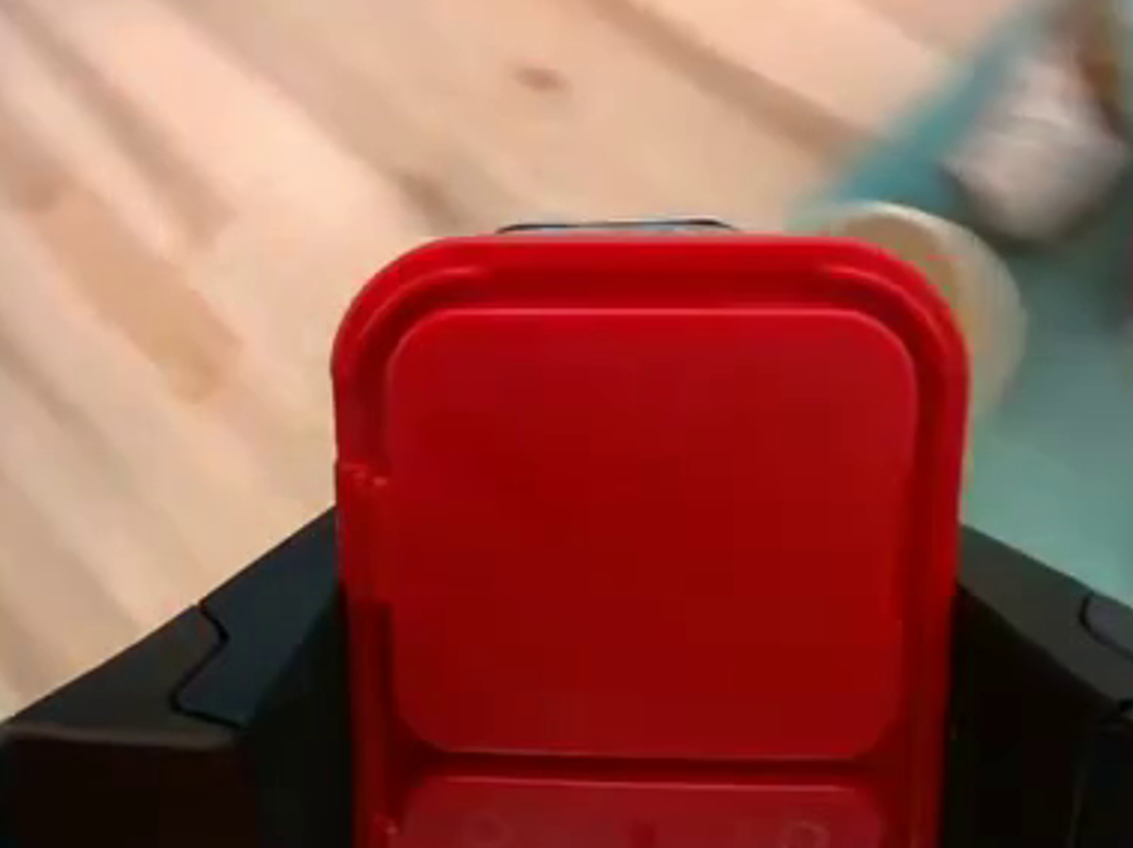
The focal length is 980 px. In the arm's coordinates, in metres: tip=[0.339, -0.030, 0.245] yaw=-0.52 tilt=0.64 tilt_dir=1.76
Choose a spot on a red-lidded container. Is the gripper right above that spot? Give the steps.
Red-lidded container: pixel (651, 534)
Spot straight below the gripper: (632, 529)
Gap right in the picture ≈ 0.015 m
Gap up in the picture ≈ 0.003 m
Picture right, in the arm's axes = (cos(yaw), sin(yaw)) = (cos(-0.52), sin(-0.52)) = (0.868, -0.497)
Picture up, in the arm's axes = (-sin(yaw), cos(yaw)) = (0.497, 0.868)
Move = gap right * picture right + gap up * picture up = 0.015 * (0.868, -0.497) + 0.003 * (0.497, 0.868) = (0.015, -0.005) m
New position = tip + move = (0.339, -0.030) + (0.015, -0.005) = (0.354, -0.035) m
Length of the move = sqrt(0.015^2 + (-0.005)^2) = 0.016 m
Lined up (within 0.02 m)? 0.016 < 0.02, so yes
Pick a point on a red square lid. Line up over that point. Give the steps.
Red square lid: pixel (370, 576)
Spot straight below the gripper: (632, 529)
Gap right in the picture ≈ -0.006 m
Gap up in the picture ≈ -0.001 m
Picture right, in the arm's axes = (cos(yaw), sin(yaw)) = (cos(-0.52), sin(-0.52)) = (0.868, -0.497)
Picture up, in the arm's axes = (-sin(yaw), cos(yaw)) = (0.497, 0.868)
Move = gap right * picture right + gap up * picture up = -0.006 * (0.868, -0.497) + (-0.001) * (0.497, 0.868) = (-0.006, 0.002) m
New position = tip + move = (0.339, -0.030) + (-0.006, 0.002) = (0.333, -0.028) m
Length of the move = sqrt((-0.006)^2 + 0.002^2) = 0.006 m
Lined up before moving (within 0.02 m)? 0.006 < 0.02, so yes
